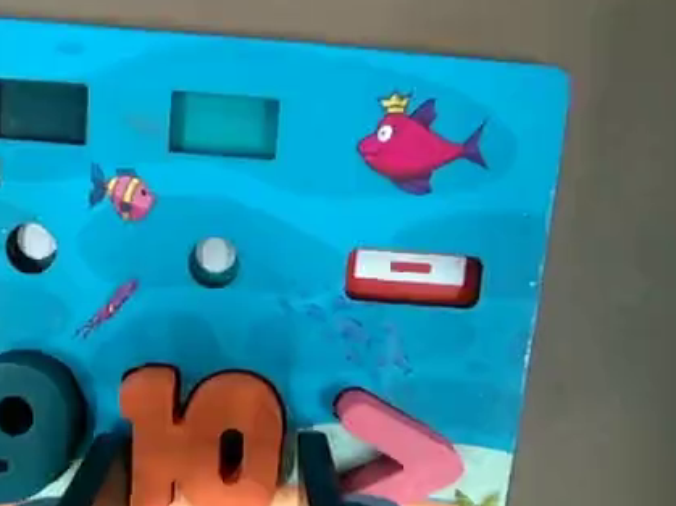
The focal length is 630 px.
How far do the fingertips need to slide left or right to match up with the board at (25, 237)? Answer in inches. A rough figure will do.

Left: 2 in.

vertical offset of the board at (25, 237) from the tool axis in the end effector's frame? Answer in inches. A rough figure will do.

Up: 2 in.

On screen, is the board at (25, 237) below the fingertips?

No.

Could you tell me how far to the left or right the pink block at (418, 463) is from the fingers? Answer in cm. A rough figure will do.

Right: 5 cm.

